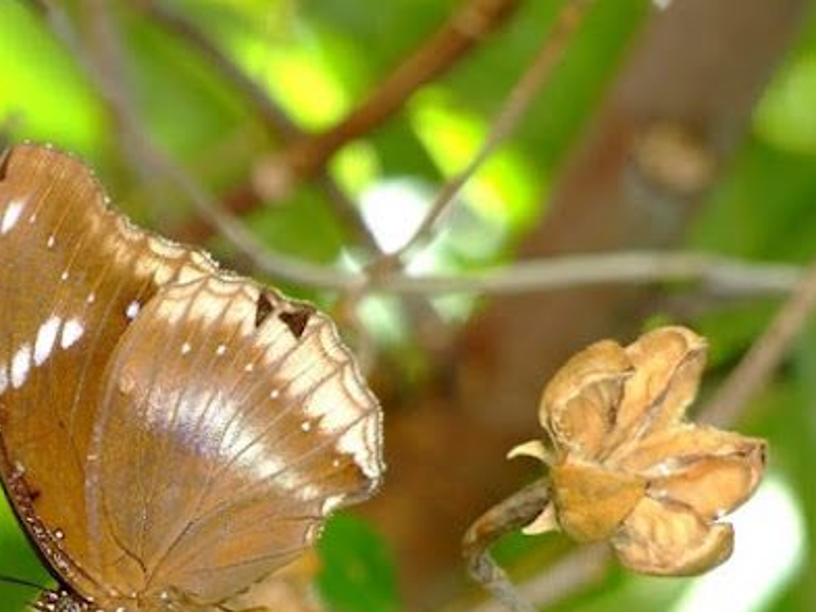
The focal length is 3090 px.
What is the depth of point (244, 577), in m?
0.264
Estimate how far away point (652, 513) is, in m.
0.239
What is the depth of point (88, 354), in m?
0.261
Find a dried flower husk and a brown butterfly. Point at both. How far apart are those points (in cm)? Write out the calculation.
Dried flower husk: pixel (642, 456), depth ≈ 24.0 cm
Brown butterfly: pixel (150, 406), depth ≈ 26.3 cm
Difference across the image ≈ 4.0 cm
Depth difference = 26.3 − 24.0 = 2.3 cm
Distance = √(difference across the image² + depth difference²) = √(4.0² + 2.3²) = 4.6 cm
